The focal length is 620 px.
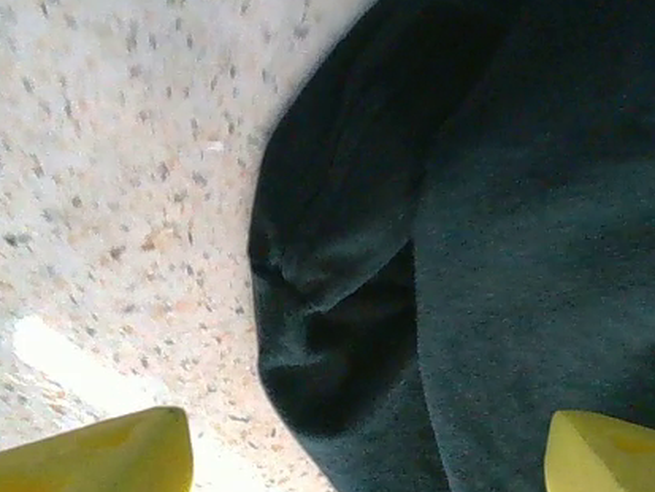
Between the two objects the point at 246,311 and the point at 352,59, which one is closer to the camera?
the point at 352,59

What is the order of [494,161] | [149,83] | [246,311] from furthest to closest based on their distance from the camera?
[246,311]
[149,83]
[494,161]

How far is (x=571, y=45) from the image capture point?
0.470ft

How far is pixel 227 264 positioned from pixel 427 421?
0.264ft

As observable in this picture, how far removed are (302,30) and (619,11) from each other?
8.4 centimetres

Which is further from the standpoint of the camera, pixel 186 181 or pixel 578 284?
pixel 186 181

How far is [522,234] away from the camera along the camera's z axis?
0.152 m

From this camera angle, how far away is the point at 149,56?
0.169 metres

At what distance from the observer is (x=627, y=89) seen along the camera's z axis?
0.136m

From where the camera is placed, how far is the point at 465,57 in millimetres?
165

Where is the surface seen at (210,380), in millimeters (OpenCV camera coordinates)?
(-37, 42, 198)

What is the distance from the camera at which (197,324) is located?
19.3 cm

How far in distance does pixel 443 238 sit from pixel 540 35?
0.185 feet

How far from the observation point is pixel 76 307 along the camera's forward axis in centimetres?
18.4

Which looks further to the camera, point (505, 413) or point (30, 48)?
point (505, 413)

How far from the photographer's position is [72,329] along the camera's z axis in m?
0.185

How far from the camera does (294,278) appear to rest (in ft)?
0.553

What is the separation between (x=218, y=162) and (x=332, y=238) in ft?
0.140

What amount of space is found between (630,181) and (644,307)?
3.6cm

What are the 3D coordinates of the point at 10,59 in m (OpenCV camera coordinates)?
(-0.083, -0.049, 0.162)

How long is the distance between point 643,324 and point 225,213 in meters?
0.120

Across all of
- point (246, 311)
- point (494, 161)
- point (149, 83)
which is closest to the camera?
point (494, 161)

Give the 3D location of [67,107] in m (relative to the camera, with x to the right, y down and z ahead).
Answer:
(-0.070, -0.038, 0.168)
